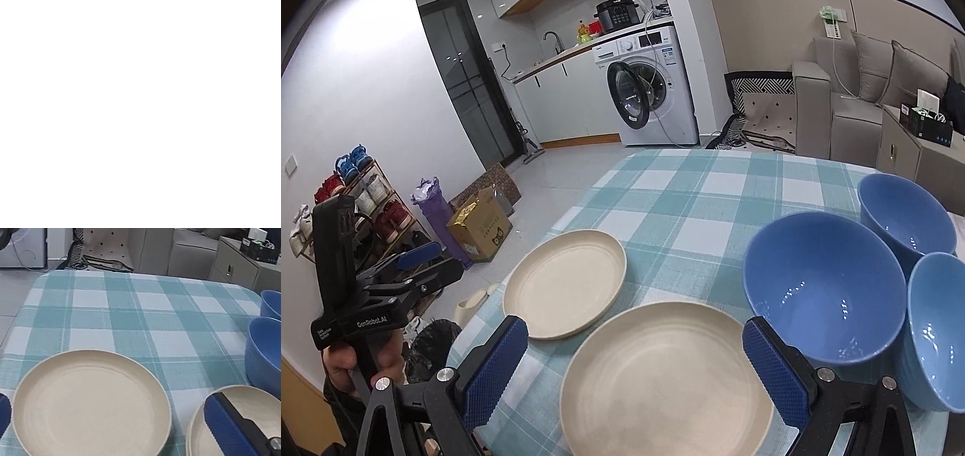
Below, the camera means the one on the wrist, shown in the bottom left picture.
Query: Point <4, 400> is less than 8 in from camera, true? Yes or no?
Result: yes
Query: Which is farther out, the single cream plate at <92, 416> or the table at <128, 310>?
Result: the table
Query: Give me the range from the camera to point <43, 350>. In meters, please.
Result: approx. 0.355 m
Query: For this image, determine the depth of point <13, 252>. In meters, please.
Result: approx. 1.397 m
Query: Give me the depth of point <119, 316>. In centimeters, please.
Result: approx. 46.6 cm
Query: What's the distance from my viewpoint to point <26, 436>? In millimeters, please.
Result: approx. 228 mm
